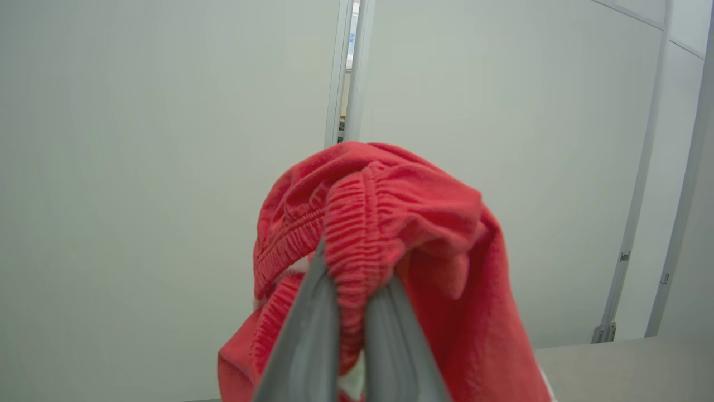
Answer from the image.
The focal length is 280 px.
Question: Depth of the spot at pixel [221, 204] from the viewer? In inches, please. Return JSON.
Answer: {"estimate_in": 22.8}

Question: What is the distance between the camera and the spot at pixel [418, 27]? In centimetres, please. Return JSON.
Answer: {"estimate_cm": 61.3}

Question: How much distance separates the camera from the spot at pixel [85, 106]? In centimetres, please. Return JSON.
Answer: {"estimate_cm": 48.4}

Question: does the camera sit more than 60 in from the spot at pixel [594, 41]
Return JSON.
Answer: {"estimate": false}

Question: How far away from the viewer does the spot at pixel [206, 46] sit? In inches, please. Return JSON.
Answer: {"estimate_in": 20.6}

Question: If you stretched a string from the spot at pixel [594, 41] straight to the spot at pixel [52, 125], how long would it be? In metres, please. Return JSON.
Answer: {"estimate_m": 1.310}

